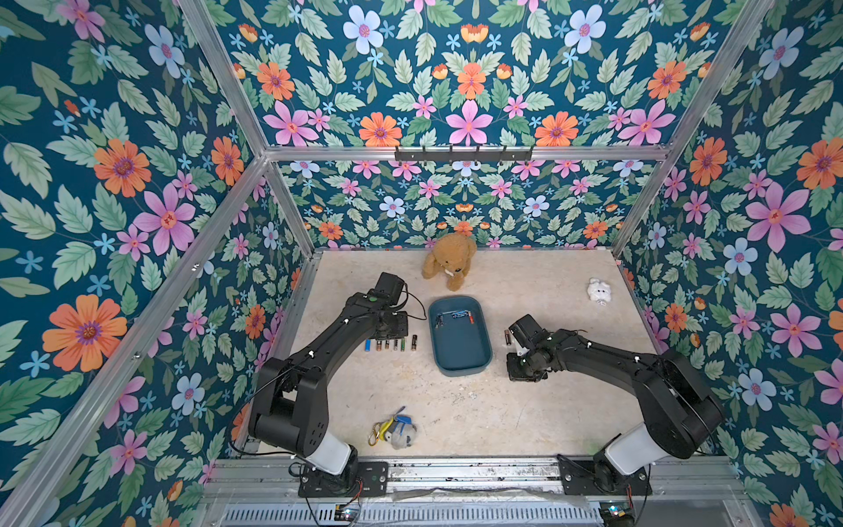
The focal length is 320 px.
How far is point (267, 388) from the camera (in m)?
0.439
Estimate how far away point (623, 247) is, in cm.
122.7
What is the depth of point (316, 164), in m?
0.991
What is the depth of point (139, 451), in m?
0.599
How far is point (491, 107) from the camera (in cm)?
86.2
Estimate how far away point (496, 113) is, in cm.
88.2
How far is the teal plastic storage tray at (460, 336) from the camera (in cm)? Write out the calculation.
Real size ≈ 16.7 cm
Opposite edges: (432, 340), (487, 332)
Size in pixels = sqrt((487 - 432)^2 + (340 - 332)^2) = 56 px
Distance = focal length * real size / size in pixels = 320 * 16.7 / 56 = 95.4 cm
